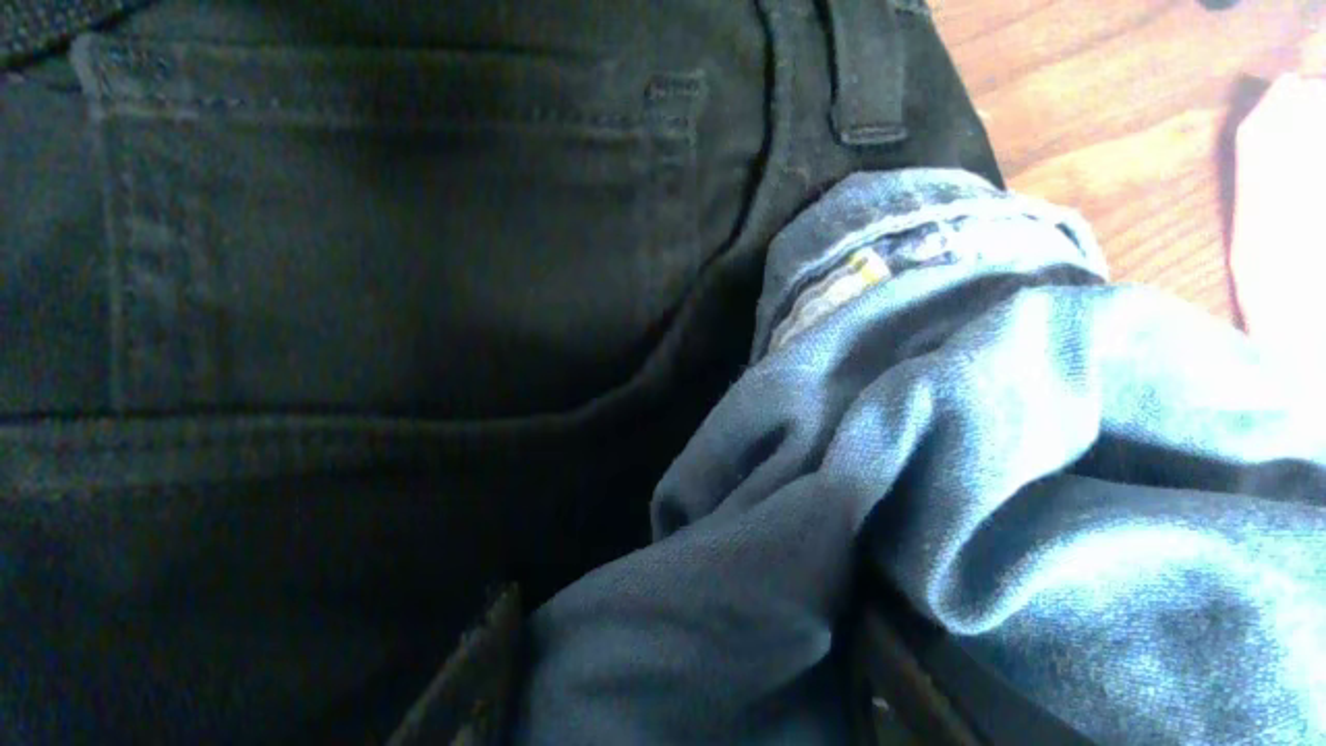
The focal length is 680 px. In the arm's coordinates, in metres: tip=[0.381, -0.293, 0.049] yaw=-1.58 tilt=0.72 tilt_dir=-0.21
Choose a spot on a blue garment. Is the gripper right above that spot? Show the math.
Blue garment: at (1065, 438)
Going straight down, the gripper lands at: (661, 611)
Error right in the image ~ 0.047 m
Error up in the image ~ 0.022 m
Image right, in the arm's axes = (cos(yaw), sin(yaw)) = (cos(-1.58), sin(-1.58)) = (-0.009, -1.000)
Image up, in the arm's axes = (-sin(yaw), cos(yaw)) = (1.000, -0.009)
Move = error right * image right + error up * image up = 0.047 * (-0.009, -1.000) + 0.022 * (1.000, -0.009) = (0.022, -0.047) m
New position = tip + move = (0.381, -0.293) + (0.022, -0.047) = (0.403, -0.340) m
Distance to move = sqrt(0.022**2 + (-0.047)**2) = 0.052 m
Lined up (within 0.02 m)? 0.052 >= 0.02, so no
